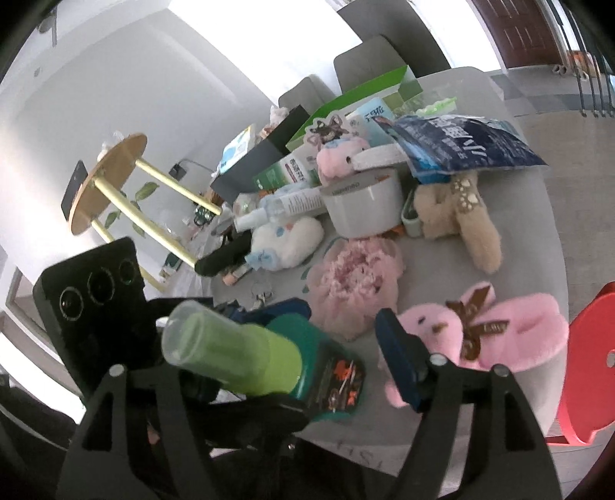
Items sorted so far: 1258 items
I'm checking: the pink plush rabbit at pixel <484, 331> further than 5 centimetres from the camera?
Yes.
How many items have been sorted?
So far, 1258 items have been sorted.
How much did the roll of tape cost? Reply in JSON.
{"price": null, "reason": "The photo can't show what the roll of tape cost."}
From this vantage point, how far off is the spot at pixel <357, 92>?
About 47.0 centimetres.
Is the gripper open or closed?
The gripper is open.
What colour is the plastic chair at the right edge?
Red
